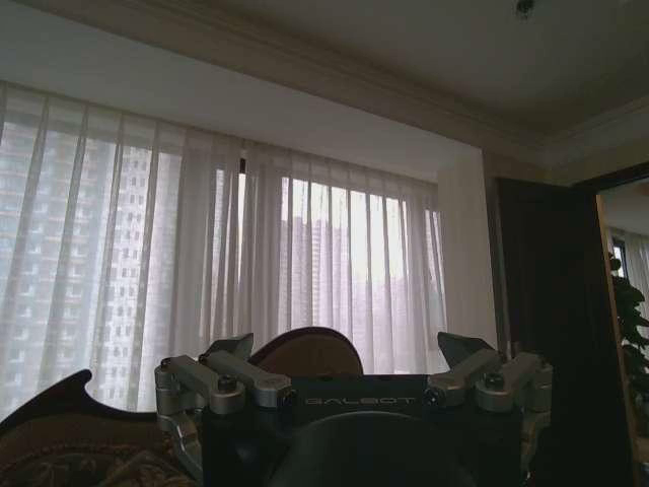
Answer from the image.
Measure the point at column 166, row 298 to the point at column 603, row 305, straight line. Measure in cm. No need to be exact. 270 cm
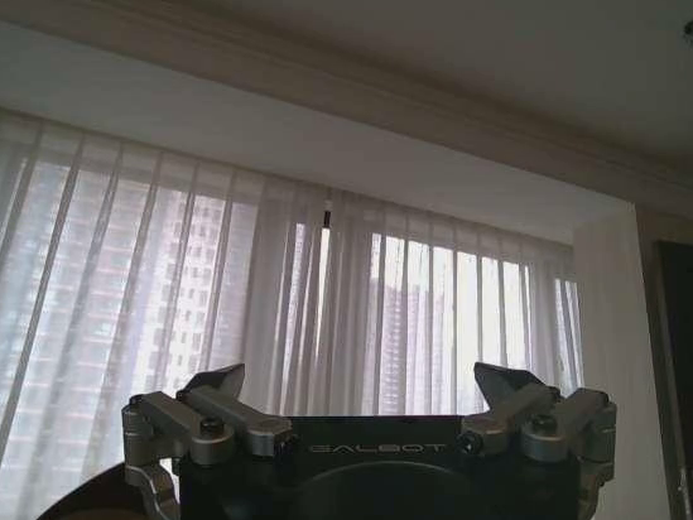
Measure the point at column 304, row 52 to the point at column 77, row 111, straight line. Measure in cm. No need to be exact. 104 cm
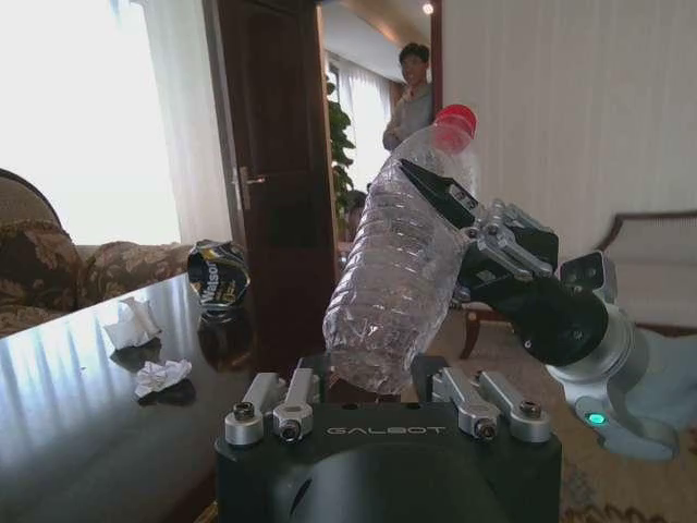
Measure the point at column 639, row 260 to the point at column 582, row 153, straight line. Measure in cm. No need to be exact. 63 cm
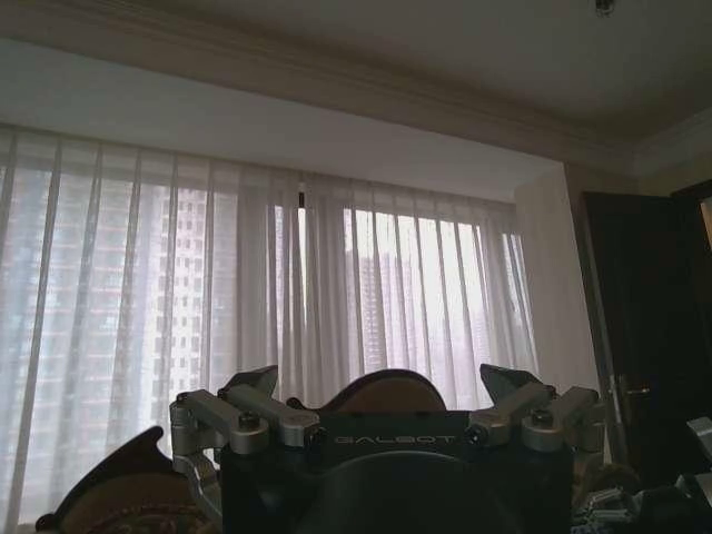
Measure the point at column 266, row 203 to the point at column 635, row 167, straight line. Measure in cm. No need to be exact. 237 cm
